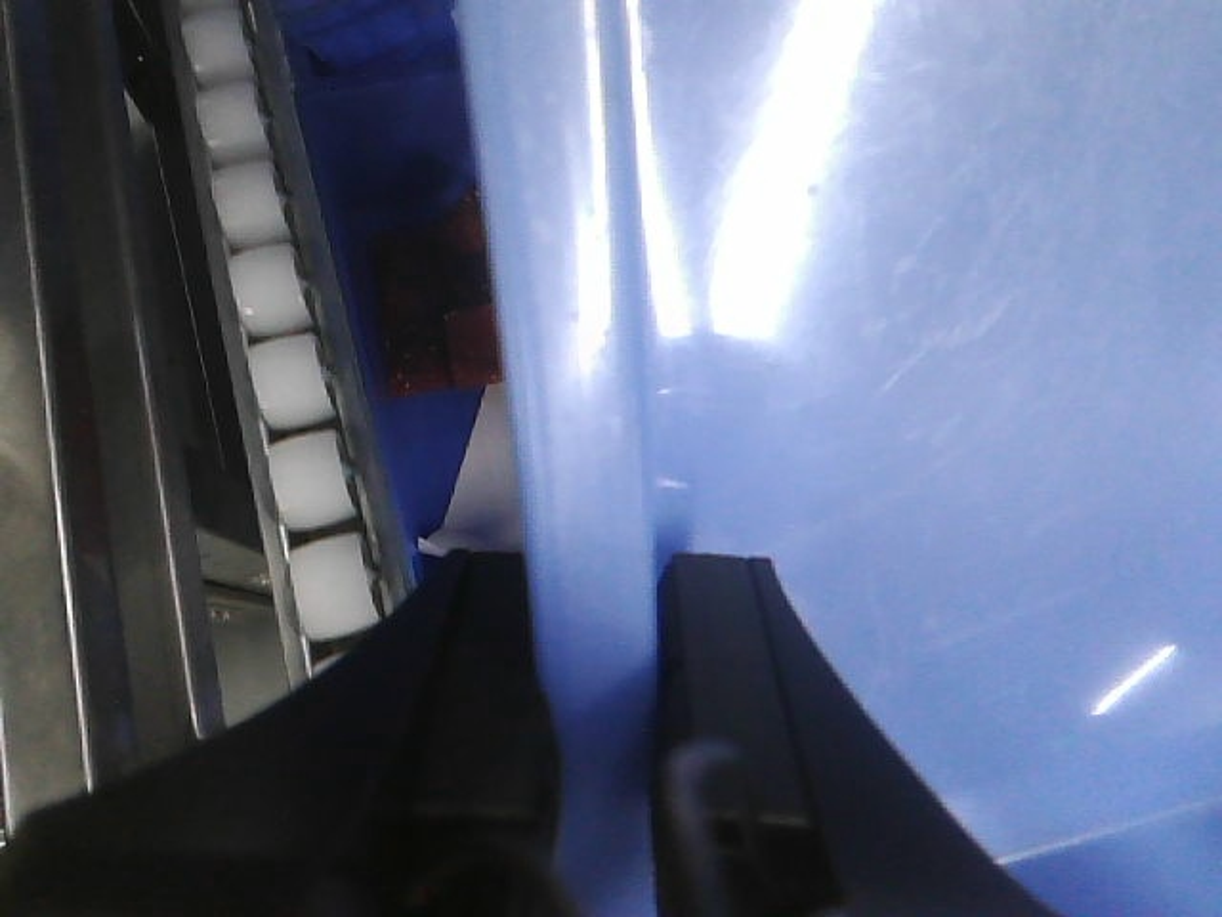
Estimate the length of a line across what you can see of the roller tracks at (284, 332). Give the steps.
Real size ~ 4.1 cm
Edge pixels: (228, 344), (346, 321)
Size in the image = sqrt((346 - 228)**2 + (344 - 321)**2) = 120 px
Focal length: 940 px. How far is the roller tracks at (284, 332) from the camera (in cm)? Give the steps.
Distance from the camera = focal length * real size / size in the image = 940 * 4.1 / 120 = 32.1 cm
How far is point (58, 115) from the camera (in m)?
0.330
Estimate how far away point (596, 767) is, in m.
0.097
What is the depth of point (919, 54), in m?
0.134
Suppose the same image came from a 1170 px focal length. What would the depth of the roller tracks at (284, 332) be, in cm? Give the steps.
Distance from the camera = focal length * real size / size in the image = 1170 * 4.1 / 120 = 40.0 cm
